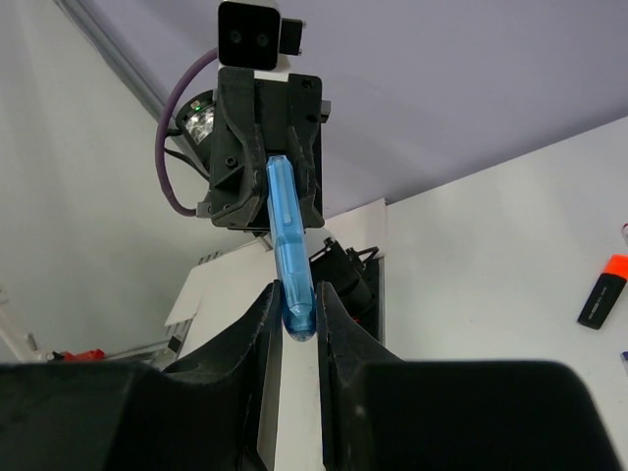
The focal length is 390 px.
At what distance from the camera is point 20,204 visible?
3.645 feet

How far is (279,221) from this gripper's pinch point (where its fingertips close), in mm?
28

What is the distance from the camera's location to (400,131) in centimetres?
75.9

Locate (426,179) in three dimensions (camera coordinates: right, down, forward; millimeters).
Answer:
(233, -125, 820)

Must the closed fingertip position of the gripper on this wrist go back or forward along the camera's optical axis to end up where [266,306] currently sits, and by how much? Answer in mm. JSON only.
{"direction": "back", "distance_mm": 36}

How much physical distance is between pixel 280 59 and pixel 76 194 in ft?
3.30

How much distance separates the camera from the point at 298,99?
244 mm

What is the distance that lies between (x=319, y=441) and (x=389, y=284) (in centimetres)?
27.7

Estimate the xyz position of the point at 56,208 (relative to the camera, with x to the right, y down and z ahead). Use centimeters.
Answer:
(-74.5, -8.6, 110.3)

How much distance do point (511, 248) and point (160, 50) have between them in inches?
27.78

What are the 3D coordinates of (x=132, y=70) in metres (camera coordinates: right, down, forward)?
(-0.353, -0.325, 0.742)

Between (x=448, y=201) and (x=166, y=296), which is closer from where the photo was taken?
(x=448, y=201)

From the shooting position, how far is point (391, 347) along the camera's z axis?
58.3 centimetres

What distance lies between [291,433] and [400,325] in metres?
0.23

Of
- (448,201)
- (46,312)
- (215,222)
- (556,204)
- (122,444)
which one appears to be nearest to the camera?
(122,444)

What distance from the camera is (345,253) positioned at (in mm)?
580

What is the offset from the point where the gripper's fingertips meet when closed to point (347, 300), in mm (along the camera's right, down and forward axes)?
(55, 79, 464)

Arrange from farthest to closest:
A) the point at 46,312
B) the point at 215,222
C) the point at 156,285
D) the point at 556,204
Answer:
1. the point at 46,312
2. the point at 156,285
3. the point at 556,204
4. the point at 215,222

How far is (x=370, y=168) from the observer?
82.3 centimetres

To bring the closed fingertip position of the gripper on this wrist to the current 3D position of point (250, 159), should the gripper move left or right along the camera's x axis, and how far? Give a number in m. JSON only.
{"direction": "left", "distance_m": 0.026}

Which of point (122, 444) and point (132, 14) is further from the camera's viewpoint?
point (132, 14)

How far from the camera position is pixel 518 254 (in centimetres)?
57.7

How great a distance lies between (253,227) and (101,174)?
942mm

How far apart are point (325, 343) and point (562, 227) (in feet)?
1.98

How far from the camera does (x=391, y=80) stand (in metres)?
0.70

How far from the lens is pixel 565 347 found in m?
0.45
